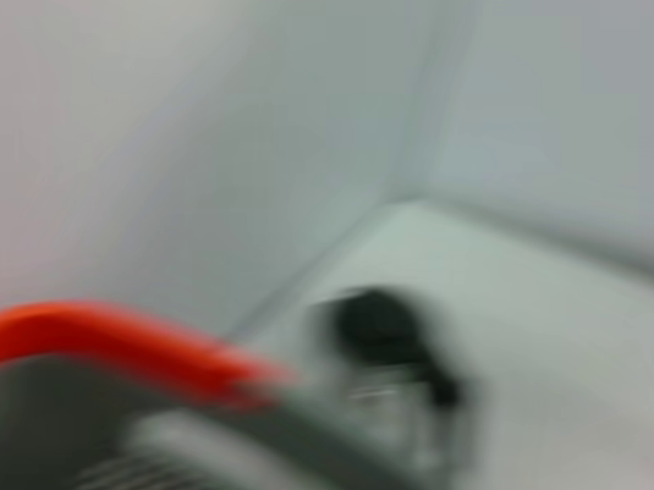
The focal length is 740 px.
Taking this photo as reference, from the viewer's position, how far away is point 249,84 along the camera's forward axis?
1.589 ft

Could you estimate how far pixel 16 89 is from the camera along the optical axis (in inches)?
13.00

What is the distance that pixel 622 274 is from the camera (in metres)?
0.806

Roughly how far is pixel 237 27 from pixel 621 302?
0.510 m

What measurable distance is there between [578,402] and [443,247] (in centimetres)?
23.5

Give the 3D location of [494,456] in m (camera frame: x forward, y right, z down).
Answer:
(0.575, 0.128, 0.162)

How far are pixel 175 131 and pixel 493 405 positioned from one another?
353 millimetres

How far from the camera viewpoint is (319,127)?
59.9 cm

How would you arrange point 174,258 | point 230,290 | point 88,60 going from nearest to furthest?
1. point 88,60
2. point 174,258
3. point 230,290

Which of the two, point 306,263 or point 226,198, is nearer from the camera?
point 226,198

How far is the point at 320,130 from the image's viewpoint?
23.72 inches

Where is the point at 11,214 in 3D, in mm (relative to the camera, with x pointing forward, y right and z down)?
(362, -153, -15)

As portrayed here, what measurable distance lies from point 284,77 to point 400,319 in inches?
7.33

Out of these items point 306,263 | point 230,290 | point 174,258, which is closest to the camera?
point 174,258

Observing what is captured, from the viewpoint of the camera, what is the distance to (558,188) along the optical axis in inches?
33.39

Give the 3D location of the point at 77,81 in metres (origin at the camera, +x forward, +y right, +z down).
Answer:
(0.358, -0.120, -0.079)

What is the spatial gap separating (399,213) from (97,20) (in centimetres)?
55.5

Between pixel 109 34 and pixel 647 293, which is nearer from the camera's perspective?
pixel 109 34

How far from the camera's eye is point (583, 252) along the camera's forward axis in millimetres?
836

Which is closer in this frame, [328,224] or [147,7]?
[147,7]

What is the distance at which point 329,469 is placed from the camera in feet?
1.068

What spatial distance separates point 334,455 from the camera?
0.321 meters

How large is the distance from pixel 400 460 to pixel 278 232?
13.39 inches
